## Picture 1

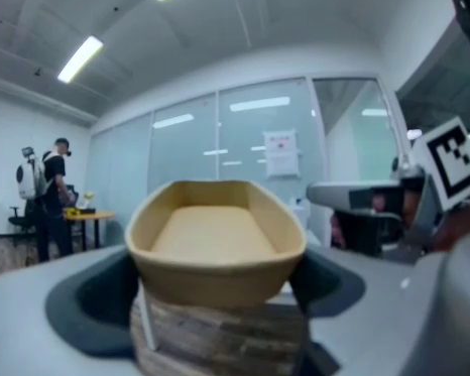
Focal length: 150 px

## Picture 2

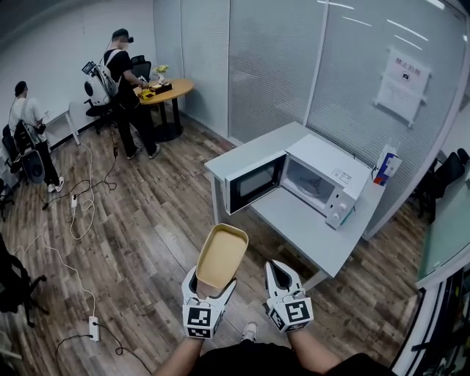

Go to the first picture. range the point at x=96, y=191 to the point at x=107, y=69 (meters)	2.47
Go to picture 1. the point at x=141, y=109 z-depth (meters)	1.96
